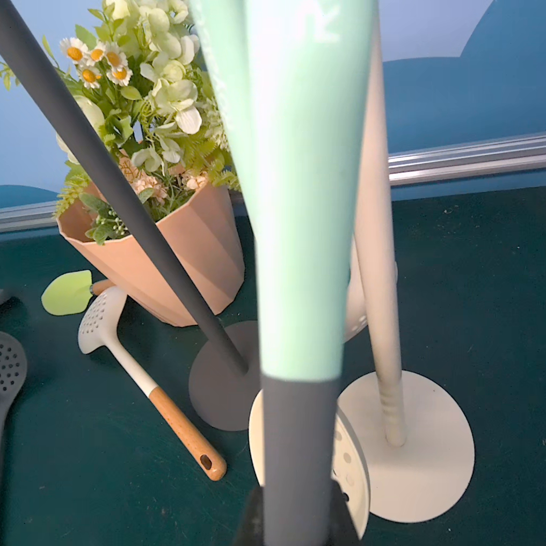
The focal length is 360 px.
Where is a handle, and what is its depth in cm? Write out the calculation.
Location: (212, 464)
Opposite edges: (155, 388), (222, 476)
Span in the image = √((222 − 155)² + (476 − 388)²) = 111 px
True span ≈ 12.5 cm
Distance from the camera = focal length × true span / span in the image = 360 × 12.5 / 111 = 40.5 cm
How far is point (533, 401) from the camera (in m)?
0.355
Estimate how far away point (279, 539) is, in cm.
6.7
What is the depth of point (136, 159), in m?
0.339
